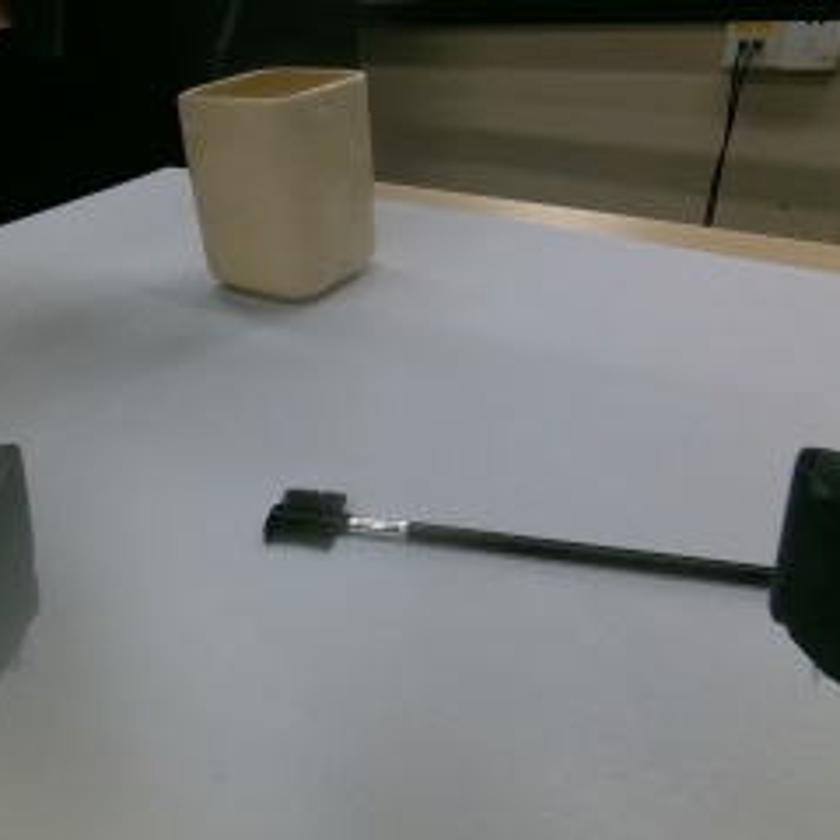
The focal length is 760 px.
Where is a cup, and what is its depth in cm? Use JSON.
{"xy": [278, 148], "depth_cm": 37.5}
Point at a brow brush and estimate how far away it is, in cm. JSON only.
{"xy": [309, 516], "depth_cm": 26.6}
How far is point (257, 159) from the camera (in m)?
0.382
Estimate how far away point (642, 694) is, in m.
0.197
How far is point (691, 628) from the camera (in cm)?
21.3
